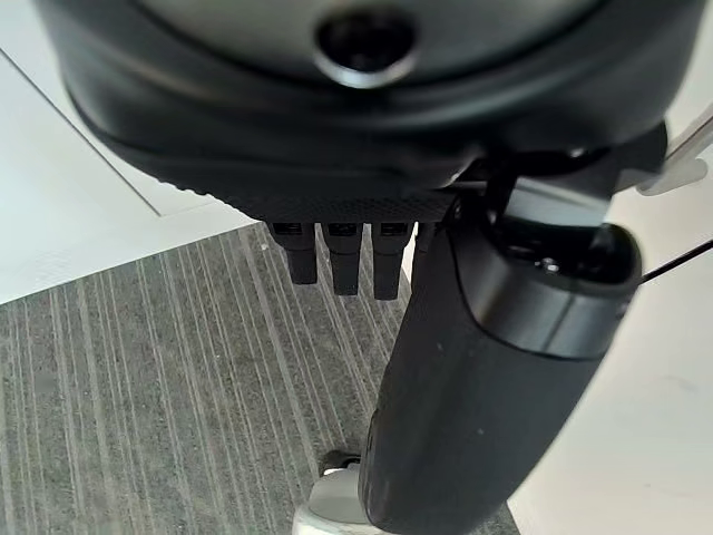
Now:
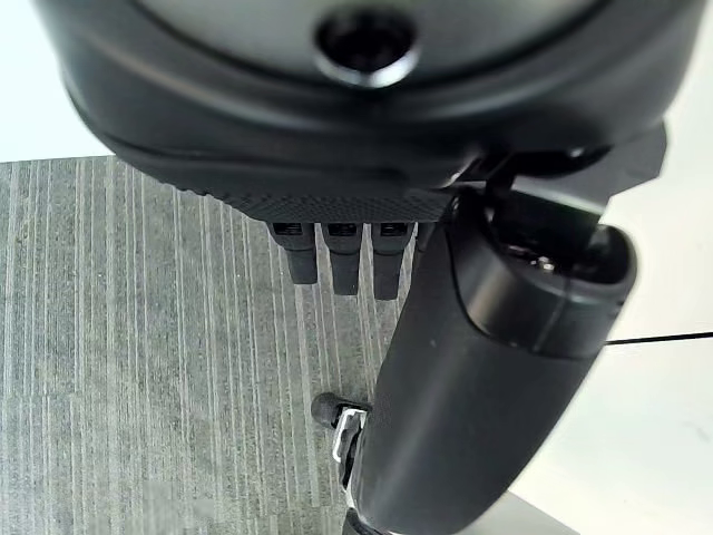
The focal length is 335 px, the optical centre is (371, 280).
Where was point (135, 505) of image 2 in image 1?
out of view
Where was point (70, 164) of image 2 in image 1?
[44, 296]
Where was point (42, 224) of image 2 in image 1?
[26, 358]
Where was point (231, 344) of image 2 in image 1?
[223, 427]
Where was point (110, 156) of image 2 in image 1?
[80, 278]
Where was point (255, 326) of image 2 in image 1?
[244, 400]
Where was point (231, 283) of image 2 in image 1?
[212, 365]
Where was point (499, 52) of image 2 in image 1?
on the gripper
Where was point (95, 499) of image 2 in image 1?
out of view
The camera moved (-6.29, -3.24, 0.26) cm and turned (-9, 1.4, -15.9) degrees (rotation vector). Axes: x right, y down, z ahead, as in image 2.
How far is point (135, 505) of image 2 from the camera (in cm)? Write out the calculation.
Match in image 1: out of view, so can't triangulate
Depth by eye ≈ 51.2 cm
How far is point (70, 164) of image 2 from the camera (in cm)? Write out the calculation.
Match in image 1: (44, 296)
Lens distortion: small
With the camera's turn undone = (44, 296) rotated by (9, -1.4, 15.9) degrees = (35, 147)
Disparity in x = 35 − 70 = -35 px
Pixels from centre = 35 − 371 = -336 px
Depth = (focal length × move right − pixels from centre × move ahead) / disparity = (335 × (-6.29) − (-336) × 0.26) / (-35) = (-2107.15 − (-87.36)) / (-35) = -2019.79 / (-35) = 57.7 cm
